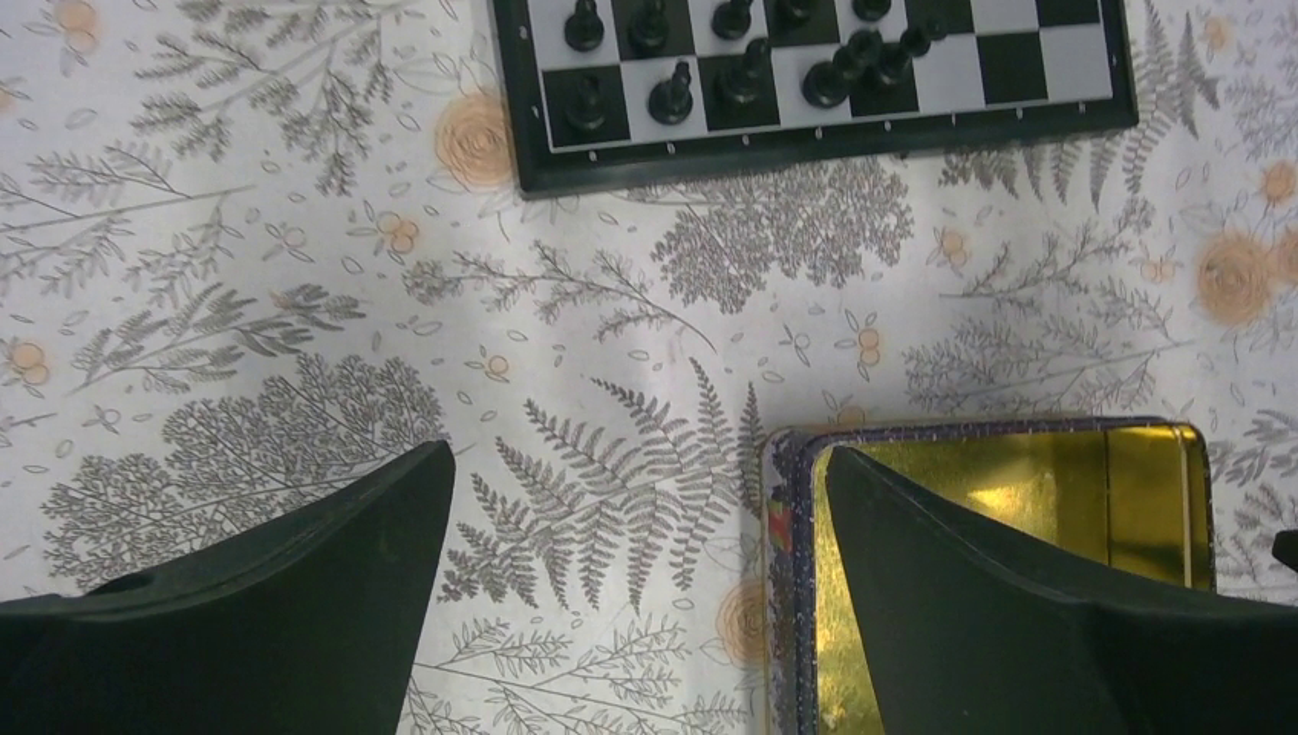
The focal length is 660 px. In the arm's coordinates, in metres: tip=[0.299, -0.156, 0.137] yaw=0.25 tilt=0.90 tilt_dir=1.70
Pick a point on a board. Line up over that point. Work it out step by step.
Board: pixel (1024, 72)
Spot straight below the gripper: (598, 425)
Gap right in the image: about 0.187 m
Gap up in the image: about 0.157 m
Image right, in the arm's axes = (cos(yaw), sin(yaw)) = (cos(0.25), sin(0.25)) = (0.969, 0.247)
Image up, in the arm's axes = (-sin(yaw), cos(yaw)) = (-0.247, 0.969)
Move = gap right * image right + gap up * image up = 0.187 * (0.969, 0.247) + 0.157 * (-0.247, 0.969) = (0.142, 0.198) m
New position = tip + move = (0.299, -0.156) + (0.142, 0.198) = (0.441, 0.042) m
Length of the move = sqrt(0.142^2 + 0.198^2) = 0.244 m
Already lined up (within 0.02 m)? 0.244 >= 0.02, so no
